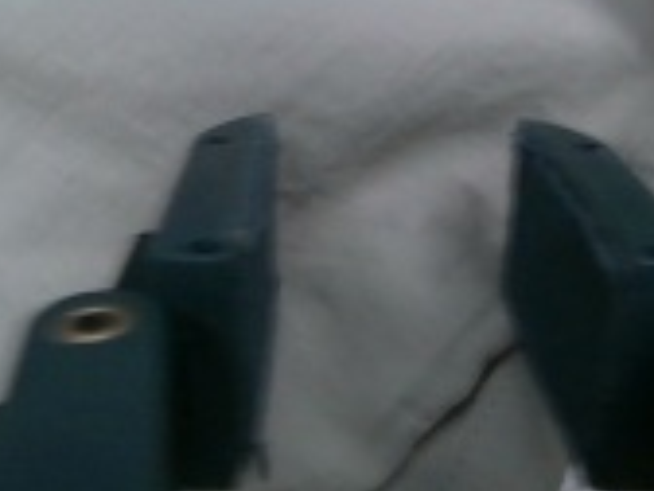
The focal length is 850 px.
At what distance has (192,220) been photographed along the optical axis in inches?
3.07

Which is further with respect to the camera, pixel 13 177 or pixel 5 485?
pixel 13 177

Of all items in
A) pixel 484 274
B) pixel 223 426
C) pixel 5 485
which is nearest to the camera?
pixel 5 485

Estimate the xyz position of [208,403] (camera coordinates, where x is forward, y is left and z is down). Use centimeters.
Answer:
(7.5, 1.0, 1.4)

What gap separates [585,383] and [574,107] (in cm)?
4.3

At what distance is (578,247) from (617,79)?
0.135 feet

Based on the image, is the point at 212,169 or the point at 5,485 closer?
the point at 5,485

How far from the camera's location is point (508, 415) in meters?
0.091

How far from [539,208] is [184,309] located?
1.46 inches

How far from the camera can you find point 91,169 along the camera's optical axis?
100 millimetres

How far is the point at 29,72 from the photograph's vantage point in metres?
0.104

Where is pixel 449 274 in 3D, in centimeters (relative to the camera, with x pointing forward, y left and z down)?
(9.6, -1.4, 0.3)

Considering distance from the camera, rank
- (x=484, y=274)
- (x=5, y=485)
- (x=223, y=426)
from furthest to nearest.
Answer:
(x=484, y=274) > (x=223, y=426) > (x=5, y=485)

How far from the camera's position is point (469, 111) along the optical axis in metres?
0.104

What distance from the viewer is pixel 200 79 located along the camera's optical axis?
0.104 meters

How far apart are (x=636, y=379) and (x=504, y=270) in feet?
0.080

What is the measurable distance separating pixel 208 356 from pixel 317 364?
0.068 feet

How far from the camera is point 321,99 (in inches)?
4.03

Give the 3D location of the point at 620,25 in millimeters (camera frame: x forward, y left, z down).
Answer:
(113, -40, -30)

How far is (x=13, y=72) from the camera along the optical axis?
104 mm

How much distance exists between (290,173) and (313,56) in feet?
0.051

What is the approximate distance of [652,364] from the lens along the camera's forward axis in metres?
0.073
